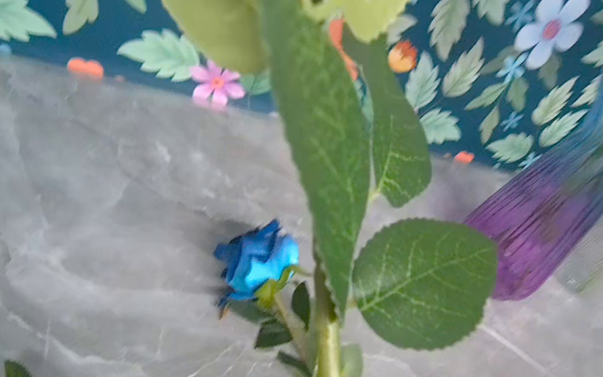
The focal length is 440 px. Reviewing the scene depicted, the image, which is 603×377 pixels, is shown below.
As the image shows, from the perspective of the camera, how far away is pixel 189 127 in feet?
1.551

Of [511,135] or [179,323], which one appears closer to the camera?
[179,323]

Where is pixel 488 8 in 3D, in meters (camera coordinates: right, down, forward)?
(0.218, -0.188, 0.526)

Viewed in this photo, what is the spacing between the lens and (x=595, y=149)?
36.0 cm

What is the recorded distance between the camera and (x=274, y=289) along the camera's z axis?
0.321 m

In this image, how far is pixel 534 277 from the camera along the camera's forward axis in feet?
1.433

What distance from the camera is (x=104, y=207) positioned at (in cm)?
37.3

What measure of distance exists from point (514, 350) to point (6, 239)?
45.2 centimetres

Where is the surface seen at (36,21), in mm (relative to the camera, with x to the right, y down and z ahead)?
(-245, -141, 466)

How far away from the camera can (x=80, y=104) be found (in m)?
0.444

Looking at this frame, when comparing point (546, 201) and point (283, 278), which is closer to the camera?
point (283, 278)

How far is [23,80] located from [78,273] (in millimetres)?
203

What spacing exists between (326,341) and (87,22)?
1.555 ft

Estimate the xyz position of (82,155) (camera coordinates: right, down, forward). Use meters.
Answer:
(-0.185, -0.022, 0.402)

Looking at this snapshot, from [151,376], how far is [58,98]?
0.270 metres

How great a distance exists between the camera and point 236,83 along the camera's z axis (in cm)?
53.6

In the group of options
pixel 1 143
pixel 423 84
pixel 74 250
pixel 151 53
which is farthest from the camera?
pixel 423 84

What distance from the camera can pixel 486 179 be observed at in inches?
24.55

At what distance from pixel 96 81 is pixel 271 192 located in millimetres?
198

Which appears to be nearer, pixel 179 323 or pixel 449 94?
pixel 179 323

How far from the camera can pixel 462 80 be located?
22.87 inches

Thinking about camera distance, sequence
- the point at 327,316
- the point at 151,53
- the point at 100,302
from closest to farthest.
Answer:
1. the point at 327,316
2. the point at 100,302
3. the point at 151,53

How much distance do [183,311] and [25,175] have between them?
162 mm
